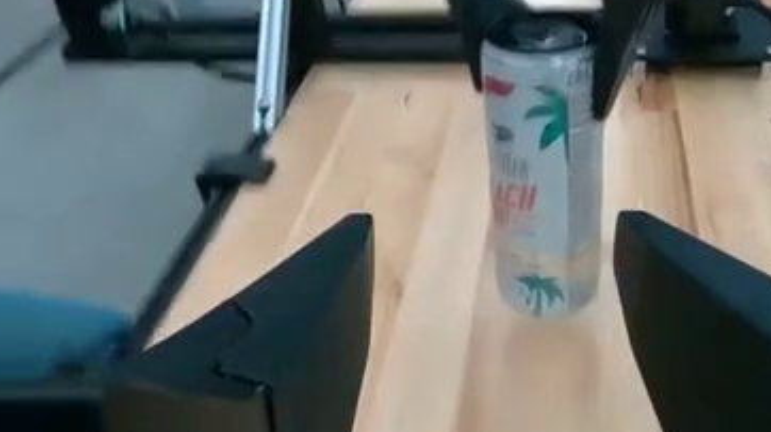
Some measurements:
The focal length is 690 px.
| fingertip plane to the can located at x=539, y=190 (centimetres) | 20 |
| the can located at x=539, y=190 L/R | right |
